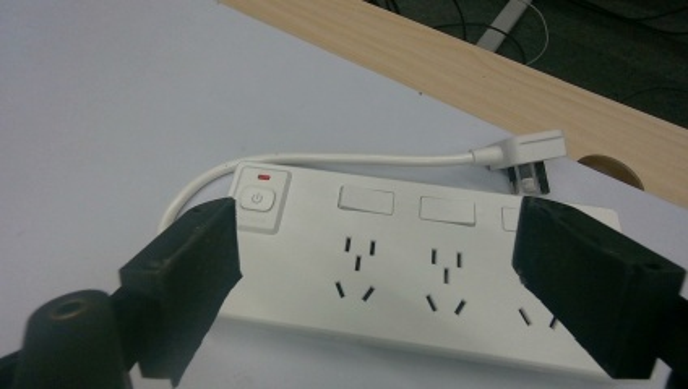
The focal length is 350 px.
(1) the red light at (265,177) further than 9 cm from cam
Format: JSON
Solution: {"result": true}
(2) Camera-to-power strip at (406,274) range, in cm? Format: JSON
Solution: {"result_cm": 17.4}
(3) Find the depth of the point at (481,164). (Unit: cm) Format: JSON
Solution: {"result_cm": 21.4}
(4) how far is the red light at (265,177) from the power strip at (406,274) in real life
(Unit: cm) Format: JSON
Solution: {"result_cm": 9.3}
